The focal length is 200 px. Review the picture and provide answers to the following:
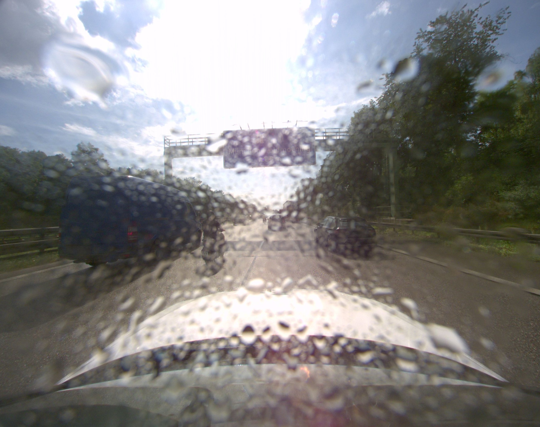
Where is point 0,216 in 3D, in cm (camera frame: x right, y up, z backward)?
(-5275, -86, -3894)

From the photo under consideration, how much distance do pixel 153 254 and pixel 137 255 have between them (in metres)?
1.01

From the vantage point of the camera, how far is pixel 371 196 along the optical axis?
86.4 ft

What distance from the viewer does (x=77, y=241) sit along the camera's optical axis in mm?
4737

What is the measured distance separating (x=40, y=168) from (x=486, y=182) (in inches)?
2878

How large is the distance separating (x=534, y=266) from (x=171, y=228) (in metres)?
10.8

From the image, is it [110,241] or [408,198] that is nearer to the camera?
[110,241]

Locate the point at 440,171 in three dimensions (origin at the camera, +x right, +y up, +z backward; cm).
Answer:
(1531, 367, -1854)

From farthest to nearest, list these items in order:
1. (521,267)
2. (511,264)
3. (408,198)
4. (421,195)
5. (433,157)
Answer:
(433,157) > (408,198) > (421,195) > (511,264) > (521,267)

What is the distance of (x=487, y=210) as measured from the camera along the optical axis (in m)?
11.6

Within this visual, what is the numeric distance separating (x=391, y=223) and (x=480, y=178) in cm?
661

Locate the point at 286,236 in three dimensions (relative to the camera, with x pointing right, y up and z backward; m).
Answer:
(0.87, -1.61, -13.34)

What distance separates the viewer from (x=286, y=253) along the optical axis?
779 cm

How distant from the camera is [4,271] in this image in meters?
5.65

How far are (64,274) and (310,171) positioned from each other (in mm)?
16060

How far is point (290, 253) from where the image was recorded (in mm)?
7786

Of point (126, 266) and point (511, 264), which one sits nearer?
point (126, 266)

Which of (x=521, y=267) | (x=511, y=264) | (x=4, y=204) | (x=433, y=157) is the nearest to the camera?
(x=521, y=267)

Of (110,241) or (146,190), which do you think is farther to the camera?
(146,190)

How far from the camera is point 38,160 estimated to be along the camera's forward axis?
50.9 meters

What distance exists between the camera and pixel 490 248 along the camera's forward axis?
7.55m

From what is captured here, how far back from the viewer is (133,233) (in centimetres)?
521

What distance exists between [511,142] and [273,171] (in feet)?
50.5
